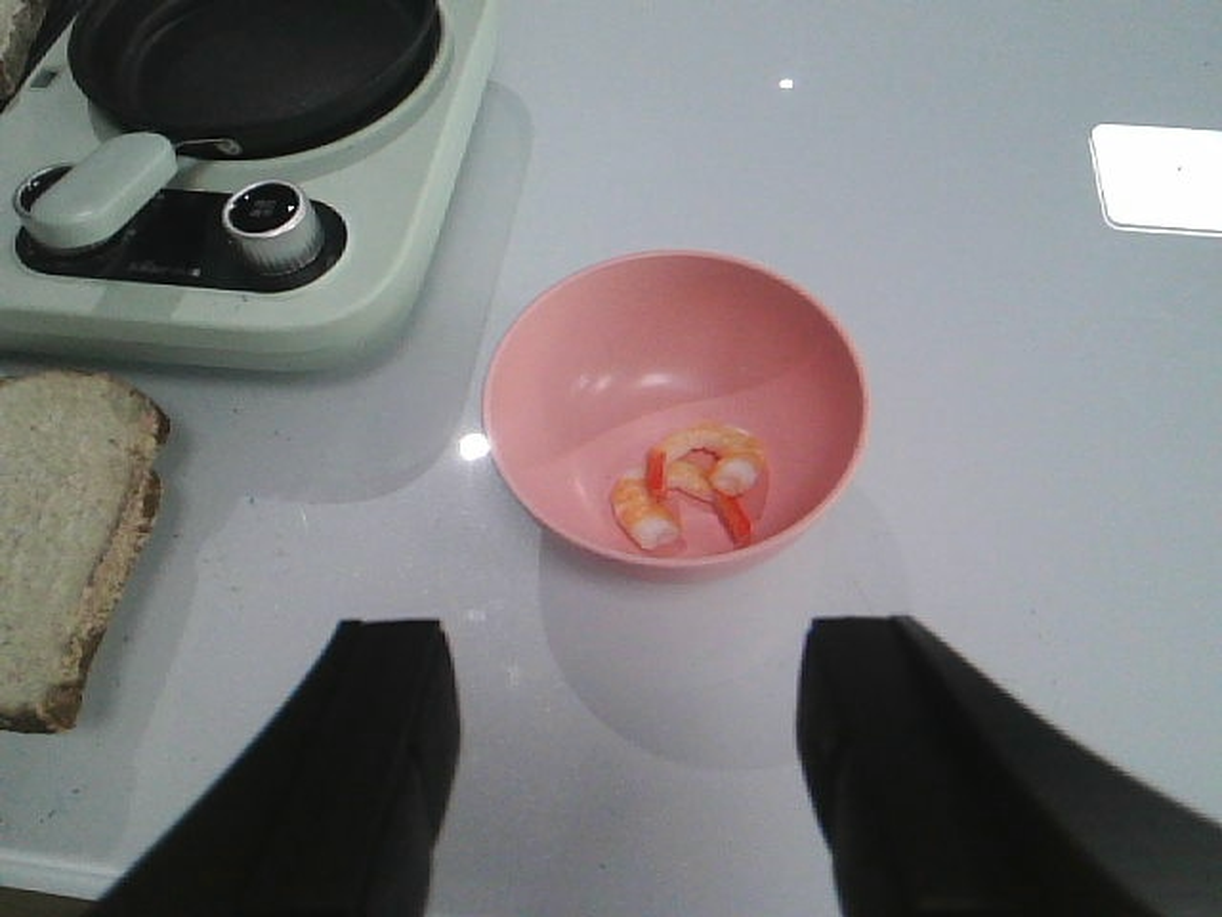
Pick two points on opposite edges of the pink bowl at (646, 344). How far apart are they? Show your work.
Actual span: about 13.0 cm
Edges: (512, 328), (839, 491)
Apparent span = sqrt((839 - 512)^2 + (491 - 328)^2) = 365 px
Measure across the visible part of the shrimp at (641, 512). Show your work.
Actual span: about 3.1 cm
Edges: (617, 482), (666, 543)
Apparent span = sqrt((666 - 617)^2 + (543 - 482)^2) = 78 px
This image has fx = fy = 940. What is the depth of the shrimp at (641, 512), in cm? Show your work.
Distance from the camera = focal length * actual span / apparent span = 940 * 3.1 / 78 = 37.4 cm
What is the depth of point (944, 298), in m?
0.421
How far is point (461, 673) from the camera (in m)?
0.337
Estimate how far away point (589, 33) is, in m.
0.540
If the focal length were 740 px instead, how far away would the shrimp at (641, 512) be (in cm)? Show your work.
Distance from the camera = focal length * actual span / apparent span = 740 * 3.1 / 78 = 29.4 cm
